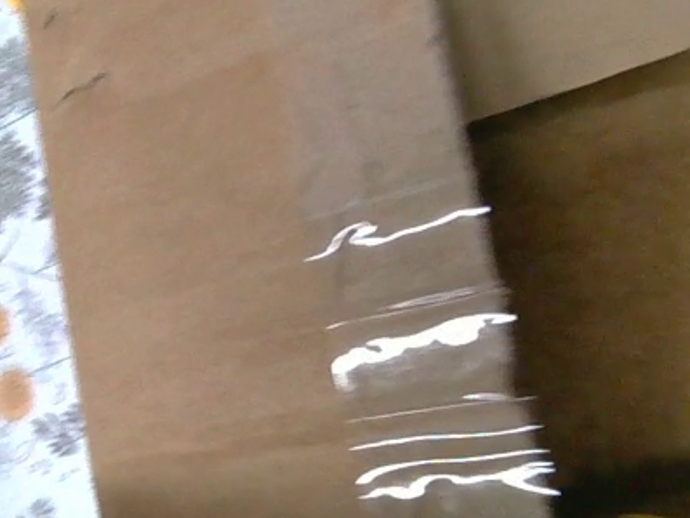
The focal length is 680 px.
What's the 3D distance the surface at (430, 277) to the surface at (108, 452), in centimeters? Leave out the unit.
5.9
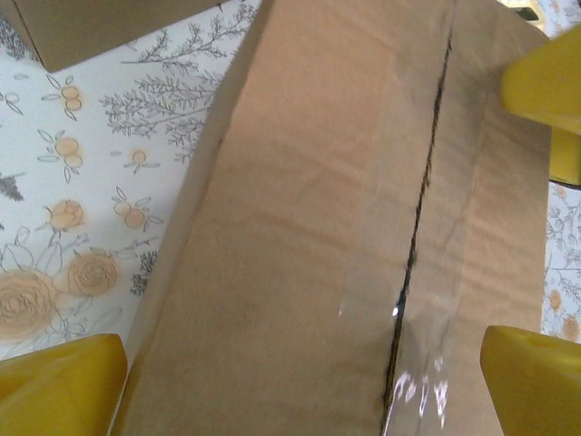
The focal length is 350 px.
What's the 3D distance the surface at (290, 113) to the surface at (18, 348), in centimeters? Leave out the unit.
21.2
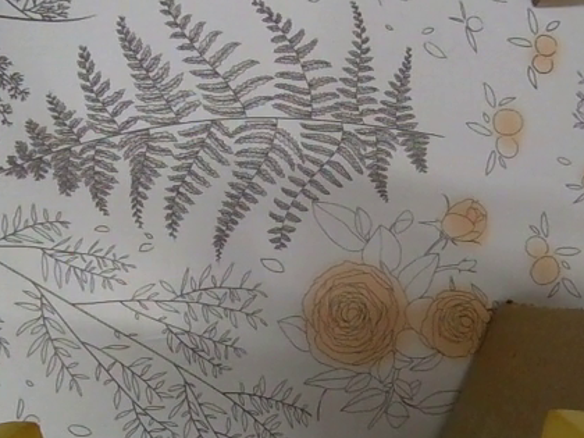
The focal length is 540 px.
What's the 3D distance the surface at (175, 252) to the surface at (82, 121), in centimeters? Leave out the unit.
5.8
